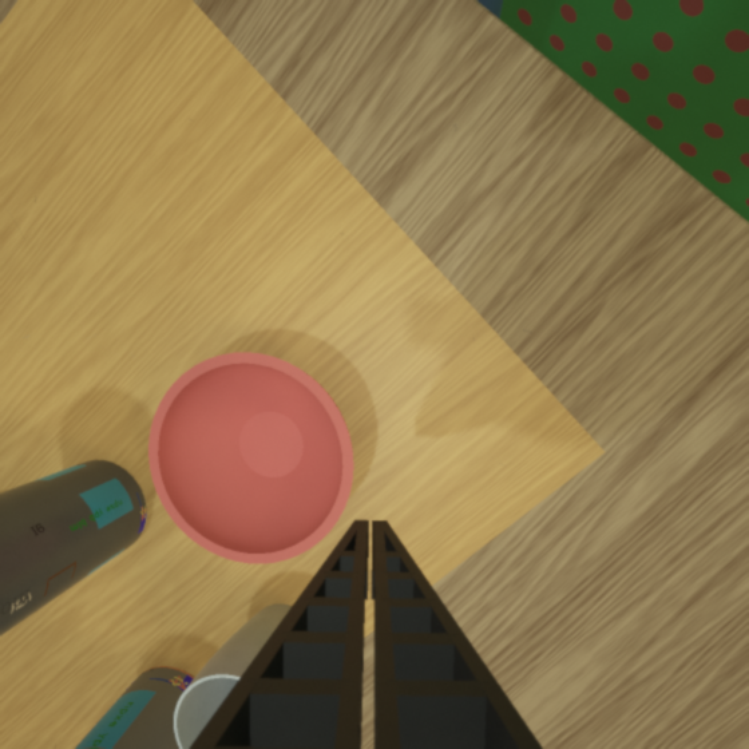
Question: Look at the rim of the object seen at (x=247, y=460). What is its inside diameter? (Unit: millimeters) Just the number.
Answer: 88

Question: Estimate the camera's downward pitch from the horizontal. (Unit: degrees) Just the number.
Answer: 80

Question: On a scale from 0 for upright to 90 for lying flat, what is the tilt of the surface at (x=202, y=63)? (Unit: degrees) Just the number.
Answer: 90

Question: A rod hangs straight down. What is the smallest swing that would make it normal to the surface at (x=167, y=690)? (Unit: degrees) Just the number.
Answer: 90

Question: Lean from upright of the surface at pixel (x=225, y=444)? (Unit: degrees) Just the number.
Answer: 57

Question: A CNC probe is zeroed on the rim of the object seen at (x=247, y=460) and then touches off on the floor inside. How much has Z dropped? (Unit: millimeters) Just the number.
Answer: 28

